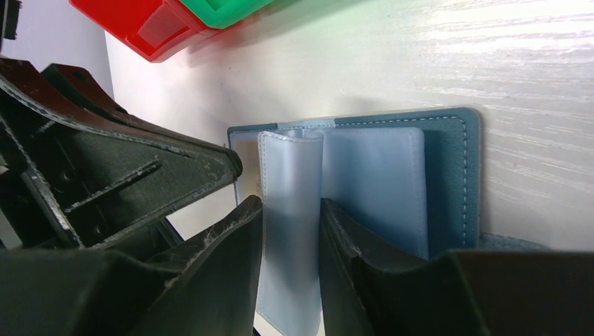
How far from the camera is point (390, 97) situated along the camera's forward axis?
0.119m

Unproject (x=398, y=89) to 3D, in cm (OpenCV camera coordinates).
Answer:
(4.0, -3.0, 11.6)

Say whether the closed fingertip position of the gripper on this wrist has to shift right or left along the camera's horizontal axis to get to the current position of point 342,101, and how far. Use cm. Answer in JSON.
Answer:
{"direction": "right", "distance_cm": 2.4}

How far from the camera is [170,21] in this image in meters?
0.175

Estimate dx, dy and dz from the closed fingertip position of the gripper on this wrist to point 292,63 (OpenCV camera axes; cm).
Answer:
(0.1, -7.3, 1.1)

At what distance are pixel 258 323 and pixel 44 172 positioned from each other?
189 millimetres

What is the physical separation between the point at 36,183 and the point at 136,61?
0.316 metres

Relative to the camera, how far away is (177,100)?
12.03 inches

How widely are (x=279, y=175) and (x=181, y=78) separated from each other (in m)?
0.214

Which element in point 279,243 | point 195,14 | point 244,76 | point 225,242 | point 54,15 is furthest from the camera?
point 54,15

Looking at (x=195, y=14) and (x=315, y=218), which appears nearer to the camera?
(x=315, y=218)

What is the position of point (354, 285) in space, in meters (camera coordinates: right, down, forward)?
(0.013, 0.026, 0.065)

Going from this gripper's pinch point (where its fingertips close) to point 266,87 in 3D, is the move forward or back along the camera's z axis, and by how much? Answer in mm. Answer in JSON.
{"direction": "forward", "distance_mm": 33}

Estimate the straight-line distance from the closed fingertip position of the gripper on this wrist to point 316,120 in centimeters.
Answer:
4.4

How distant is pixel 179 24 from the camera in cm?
17.2

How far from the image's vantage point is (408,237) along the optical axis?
110mm

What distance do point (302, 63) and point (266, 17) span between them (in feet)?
0.135

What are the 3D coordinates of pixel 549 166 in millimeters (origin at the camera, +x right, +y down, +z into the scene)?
(72, 0, 84)

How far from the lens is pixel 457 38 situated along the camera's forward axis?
9.6cm

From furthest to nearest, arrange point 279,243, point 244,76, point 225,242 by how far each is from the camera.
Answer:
1. point 244,76
2. point 279,243
3. point 225,242

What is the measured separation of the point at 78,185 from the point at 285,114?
112 millimetres

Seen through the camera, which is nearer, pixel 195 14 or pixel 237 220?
pixel 237 220

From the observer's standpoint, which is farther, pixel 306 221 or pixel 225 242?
pixel 306 221

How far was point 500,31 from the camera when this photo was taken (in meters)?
0.087

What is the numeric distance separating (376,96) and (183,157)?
93 millimetres

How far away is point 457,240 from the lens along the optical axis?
104 millimetres

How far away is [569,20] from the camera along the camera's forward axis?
7.6 centimetres
